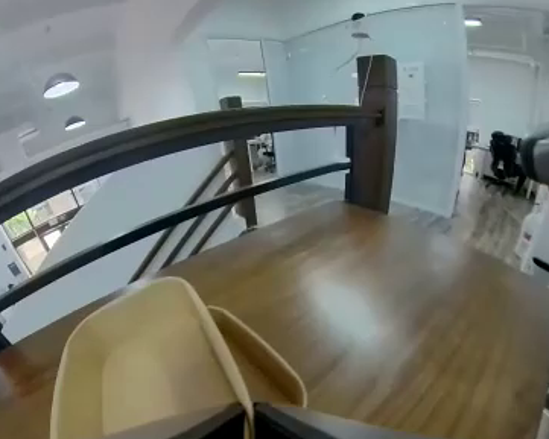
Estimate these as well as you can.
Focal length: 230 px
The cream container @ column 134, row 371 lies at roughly 0.4 ft from the camera.
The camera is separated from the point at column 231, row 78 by 12.9 ft.
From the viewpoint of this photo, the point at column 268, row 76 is 12.3 ft away.
